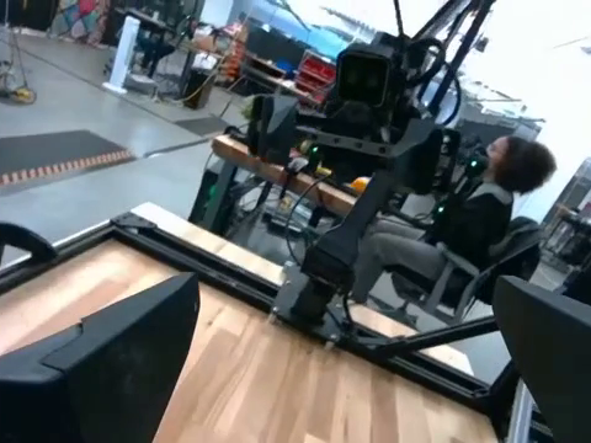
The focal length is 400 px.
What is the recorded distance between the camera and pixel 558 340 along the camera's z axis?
0.259 ft

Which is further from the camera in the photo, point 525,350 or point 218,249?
point 218,249

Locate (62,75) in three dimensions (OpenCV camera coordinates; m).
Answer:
(-2.665, -1.670, 4.705)

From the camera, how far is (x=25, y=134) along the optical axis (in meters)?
3.013

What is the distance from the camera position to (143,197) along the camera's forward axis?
9.418 feet

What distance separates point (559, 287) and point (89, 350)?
708 millimetres

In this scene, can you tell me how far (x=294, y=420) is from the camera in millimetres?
504

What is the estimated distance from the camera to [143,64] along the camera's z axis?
5.554 m

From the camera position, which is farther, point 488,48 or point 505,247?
point 488,48

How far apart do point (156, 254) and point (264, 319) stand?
0.217 meters

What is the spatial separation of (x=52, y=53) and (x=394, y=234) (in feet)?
17.255

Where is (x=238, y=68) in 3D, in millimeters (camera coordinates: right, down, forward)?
(-778, -2103, 5534)

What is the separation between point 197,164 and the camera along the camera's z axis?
3985mm

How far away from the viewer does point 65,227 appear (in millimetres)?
2203

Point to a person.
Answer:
[483, 211]

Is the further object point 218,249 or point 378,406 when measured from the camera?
point 218,249

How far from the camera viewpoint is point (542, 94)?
14.432 ft

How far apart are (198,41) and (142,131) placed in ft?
6.693
